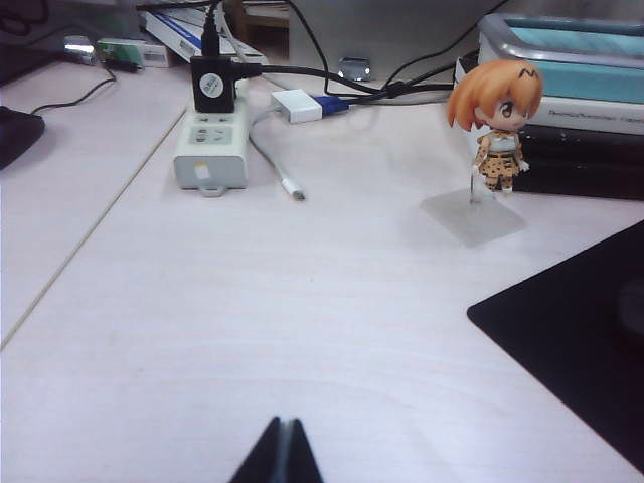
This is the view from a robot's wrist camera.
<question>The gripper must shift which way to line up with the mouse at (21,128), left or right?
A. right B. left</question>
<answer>B</answer>
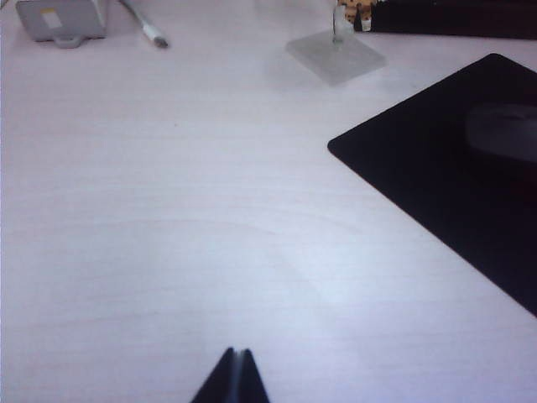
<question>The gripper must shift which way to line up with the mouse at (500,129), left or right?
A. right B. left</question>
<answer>A</answer>
